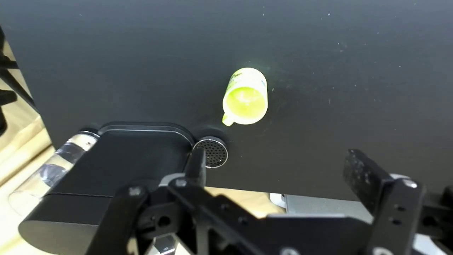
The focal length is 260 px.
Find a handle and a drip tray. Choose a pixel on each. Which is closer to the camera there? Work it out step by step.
Handle: at (227, 120), depth: about 54.4 cm
Drip tray: at (215, 152), depth: about 66.3 cm
Compare the depths: 54.4 < 66.3
Closer: handle
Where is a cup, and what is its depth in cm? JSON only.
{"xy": [245, 96], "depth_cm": 53.6}
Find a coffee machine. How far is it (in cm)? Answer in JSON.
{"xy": [124, 162], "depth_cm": 56.3}
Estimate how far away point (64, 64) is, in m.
0.61
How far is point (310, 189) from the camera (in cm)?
73.8
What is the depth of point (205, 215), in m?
0.09
